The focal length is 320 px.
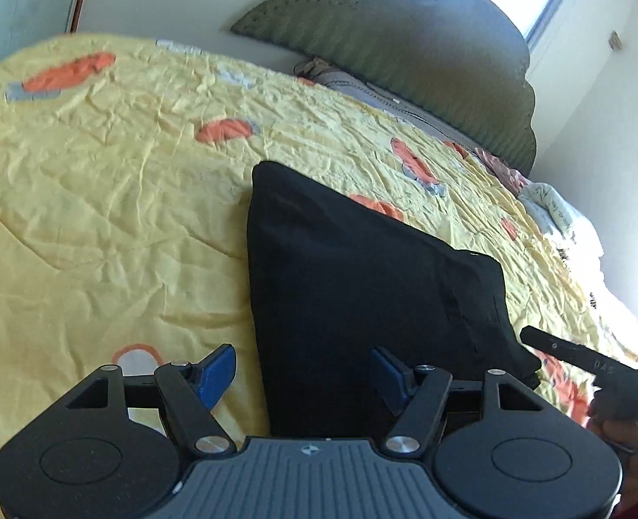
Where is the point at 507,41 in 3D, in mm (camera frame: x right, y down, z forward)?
(1041, -1207, 1251)

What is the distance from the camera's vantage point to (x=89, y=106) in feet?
0.836

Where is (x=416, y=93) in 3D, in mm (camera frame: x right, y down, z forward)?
(505, -859, 1464)

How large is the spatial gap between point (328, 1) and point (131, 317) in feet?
4.803

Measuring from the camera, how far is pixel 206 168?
27.0 cm

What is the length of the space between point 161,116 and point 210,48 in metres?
1.173

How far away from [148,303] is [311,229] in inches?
4.91

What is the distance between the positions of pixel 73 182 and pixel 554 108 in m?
2.549

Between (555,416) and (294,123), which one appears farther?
(294,123)

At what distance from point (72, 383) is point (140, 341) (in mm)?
43

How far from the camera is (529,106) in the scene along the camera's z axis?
157.8cm

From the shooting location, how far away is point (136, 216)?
196mm

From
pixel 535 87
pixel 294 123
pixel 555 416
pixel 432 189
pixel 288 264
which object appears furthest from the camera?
pixel 535 87

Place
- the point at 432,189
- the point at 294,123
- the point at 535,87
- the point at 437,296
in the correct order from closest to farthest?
the point at 437,296, the point at 294,123, the point at 432,189, the point at 535,87

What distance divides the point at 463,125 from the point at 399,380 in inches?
76.04

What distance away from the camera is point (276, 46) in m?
1.193

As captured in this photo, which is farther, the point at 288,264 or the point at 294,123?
the point at 294,123

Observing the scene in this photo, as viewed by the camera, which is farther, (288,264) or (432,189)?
(432,189)

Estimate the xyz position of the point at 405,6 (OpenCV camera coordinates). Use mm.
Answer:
(406, -1162, 1105)

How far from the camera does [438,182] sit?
53.7cm

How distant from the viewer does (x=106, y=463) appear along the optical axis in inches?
1.74

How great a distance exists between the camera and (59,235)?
15.4cm

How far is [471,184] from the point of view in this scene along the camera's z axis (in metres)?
0.685
